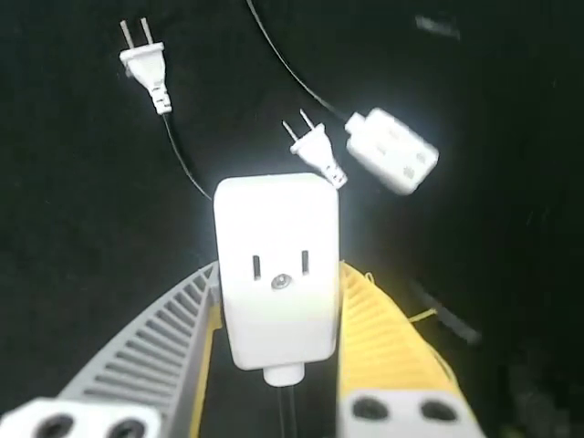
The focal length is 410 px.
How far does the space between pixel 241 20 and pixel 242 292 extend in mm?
194

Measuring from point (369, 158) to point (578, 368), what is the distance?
7.85 inches

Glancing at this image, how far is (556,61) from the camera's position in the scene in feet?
0.855

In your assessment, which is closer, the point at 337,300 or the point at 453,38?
the point at 337,300

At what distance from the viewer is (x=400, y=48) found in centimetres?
25.6

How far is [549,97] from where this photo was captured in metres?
0.262

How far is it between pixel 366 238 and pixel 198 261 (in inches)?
4.23

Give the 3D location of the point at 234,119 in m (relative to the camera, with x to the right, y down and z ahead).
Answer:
(-0.029, -0.058, 0.257)

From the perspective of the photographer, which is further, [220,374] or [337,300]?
[220,374]

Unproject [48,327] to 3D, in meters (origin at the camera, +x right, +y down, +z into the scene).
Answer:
(-0.148, 0.073, 0.265)

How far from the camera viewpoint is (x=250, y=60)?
0.254 metres

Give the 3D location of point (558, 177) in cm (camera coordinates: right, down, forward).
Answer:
(17.7, -2.2, 26.5)

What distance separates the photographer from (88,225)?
0.260 m

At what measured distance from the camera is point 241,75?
0.255m

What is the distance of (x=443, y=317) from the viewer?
270 millimetres

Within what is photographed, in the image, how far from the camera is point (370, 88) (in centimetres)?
25.7

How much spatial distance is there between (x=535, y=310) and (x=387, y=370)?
9.32 inches

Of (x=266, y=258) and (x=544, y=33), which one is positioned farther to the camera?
(x=544, y=33)

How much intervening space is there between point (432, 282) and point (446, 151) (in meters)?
0.083

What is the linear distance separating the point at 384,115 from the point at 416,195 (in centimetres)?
5.5

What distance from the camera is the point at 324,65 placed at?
25.5 cm
